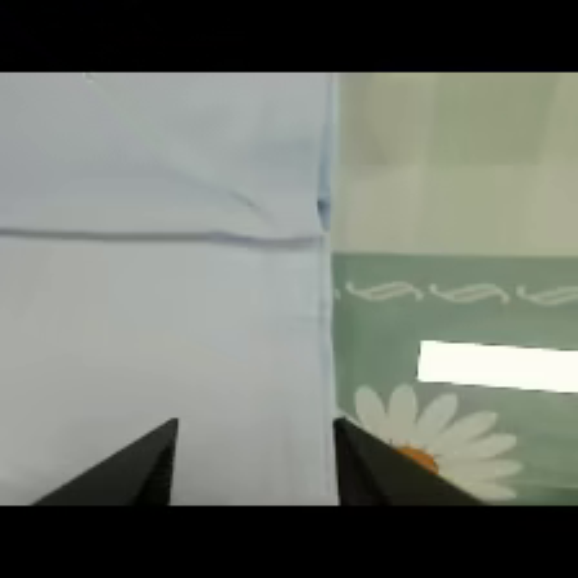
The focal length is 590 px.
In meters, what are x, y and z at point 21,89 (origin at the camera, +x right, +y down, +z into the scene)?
(-0.097, -0.098, 0.251)

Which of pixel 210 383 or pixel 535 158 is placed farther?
pixel 210 383

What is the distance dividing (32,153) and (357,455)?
0.652 feet

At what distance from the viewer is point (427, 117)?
9.06 inches

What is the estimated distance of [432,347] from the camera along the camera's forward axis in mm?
288

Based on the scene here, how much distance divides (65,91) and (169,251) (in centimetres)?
8.2

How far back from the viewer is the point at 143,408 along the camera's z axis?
1.124ft

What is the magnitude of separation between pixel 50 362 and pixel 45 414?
0.04 m

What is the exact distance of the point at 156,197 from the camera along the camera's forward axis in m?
0.27

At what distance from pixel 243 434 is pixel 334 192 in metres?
0.16

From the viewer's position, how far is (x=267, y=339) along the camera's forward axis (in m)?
0.30

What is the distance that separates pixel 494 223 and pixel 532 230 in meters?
0.02

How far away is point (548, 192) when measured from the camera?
23.9 cm

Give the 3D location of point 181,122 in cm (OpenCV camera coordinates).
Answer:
(-2.9, -8.3, 24.7)

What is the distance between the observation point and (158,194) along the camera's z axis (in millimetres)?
269

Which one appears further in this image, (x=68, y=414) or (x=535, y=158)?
(x=68, y=414)

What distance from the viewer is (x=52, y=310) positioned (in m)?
0.32

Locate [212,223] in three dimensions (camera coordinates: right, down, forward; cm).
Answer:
(-1.8, -4.5, 27.3)

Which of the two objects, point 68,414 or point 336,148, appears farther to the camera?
point 68,414

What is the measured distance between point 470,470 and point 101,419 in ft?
0.69

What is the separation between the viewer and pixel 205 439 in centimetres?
35.1
